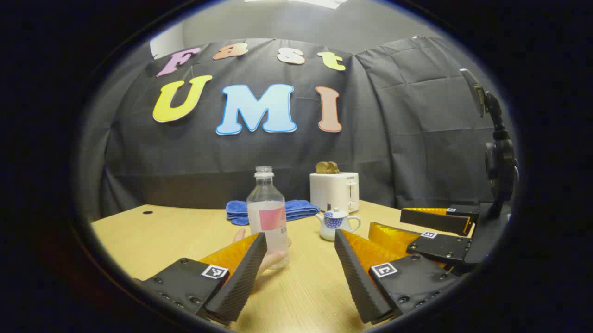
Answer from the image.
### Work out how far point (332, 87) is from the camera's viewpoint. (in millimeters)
Depth: 683 millimeters.

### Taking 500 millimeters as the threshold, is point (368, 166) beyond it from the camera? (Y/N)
Y

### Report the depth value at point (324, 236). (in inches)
Depth: 14.5 inches.

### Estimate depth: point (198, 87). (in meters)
0.550 meters.

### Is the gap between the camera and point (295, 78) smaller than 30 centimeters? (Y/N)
N

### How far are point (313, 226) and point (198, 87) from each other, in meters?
I get 0.942 meters.

